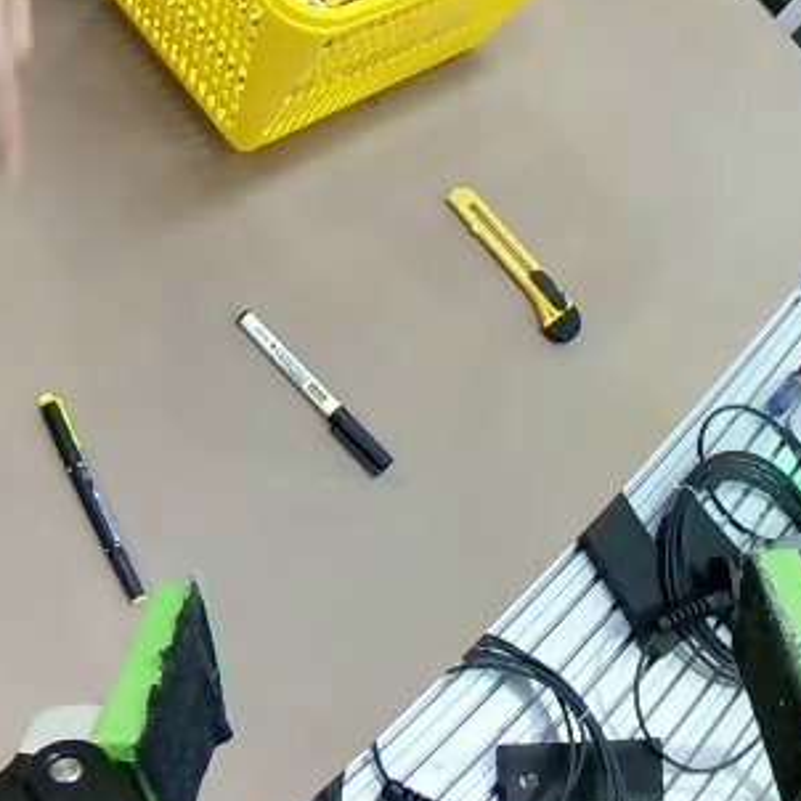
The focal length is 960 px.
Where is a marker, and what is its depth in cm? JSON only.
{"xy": [343, 425], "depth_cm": 60.8}
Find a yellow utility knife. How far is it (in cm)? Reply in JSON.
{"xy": [560, 319], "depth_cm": 71.5}
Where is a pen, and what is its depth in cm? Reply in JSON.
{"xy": [59, 425], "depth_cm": 53.4}
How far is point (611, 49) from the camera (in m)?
0.920
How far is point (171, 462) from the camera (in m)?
0.560
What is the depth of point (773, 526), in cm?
90.9
